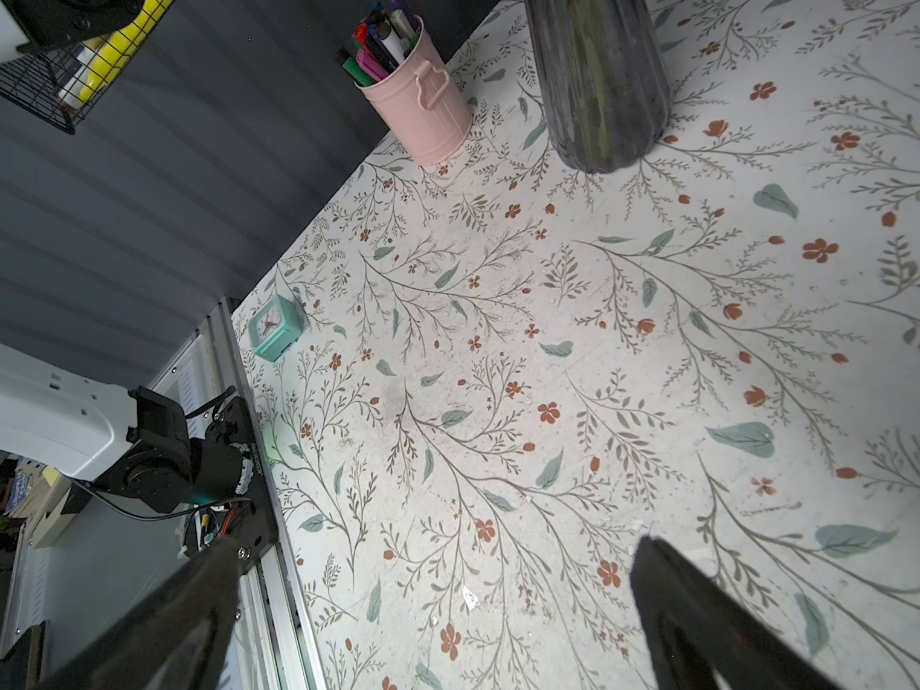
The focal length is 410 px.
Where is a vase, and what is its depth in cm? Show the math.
Location: (590, 26)
Edges: (539, 78), (660, 57)
Apparent span = √((660 - 539)² + (78 - 57)²) = 123 px
Actual span ≈ 8.9 cm
Depth = focal length × actual span / apparent span = 410 × 8.9 / 123 = 29.7 cm
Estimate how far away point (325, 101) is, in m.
0.587
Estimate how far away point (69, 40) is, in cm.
21.9
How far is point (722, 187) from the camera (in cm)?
31.1
